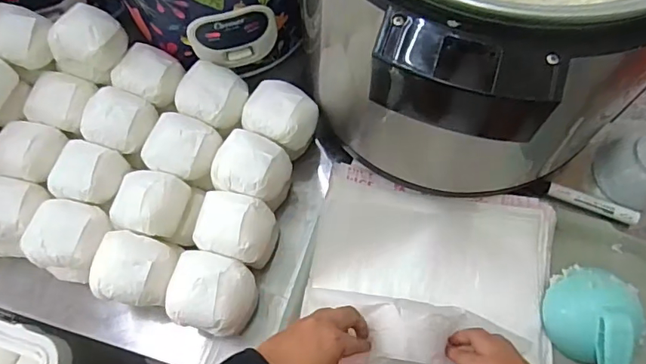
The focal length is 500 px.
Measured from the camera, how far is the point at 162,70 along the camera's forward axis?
1.915 feet

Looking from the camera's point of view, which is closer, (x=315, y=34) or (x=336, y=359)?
(x=336, y=359)

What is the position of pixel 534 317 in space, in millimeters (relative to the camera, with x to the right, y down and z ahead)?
(230, 147, 539)

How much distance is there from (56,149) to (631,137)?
66.6cm

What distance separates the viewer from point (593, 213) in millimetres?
590

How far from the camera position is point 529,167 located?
1.847 ft

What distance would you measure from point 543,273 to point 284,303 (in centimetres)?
29.3

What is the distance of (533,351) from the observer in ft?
1.71

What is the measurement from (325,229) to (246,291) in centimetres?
12.5

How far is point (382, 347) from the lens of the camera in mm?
497

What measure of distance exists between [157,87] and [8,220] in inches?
8.37

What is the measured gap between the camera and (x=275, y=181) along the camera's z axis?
0.54 m

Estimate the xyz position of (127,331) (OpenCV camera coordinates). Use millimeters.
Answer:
(-219, 167, 554)

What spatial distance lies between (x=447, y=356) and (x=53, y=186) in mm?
458

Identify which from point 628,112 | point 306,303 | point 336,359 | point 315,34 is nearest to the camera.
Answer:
point 336,359

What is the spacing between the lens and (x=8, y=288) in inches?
23.12

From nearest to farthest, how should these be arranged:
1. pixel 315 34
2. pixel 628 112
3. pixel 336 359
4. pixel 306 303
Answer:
pixel 336 359 < pixel 315 34 < pixel 306 303 < pixel 628 112

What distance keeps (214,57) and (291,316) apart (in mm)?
320

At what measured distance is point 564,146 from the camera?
546mm

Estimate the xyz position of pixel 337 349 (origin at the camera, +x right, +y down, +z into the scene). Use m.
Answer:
(0.013, 0.151, 0.449)

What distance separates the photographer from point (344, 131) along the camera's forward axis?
0.59m

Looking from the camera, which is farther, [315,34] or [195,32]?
[195,32]

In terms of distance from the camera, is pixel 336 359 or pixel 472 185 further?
pixel 472 185
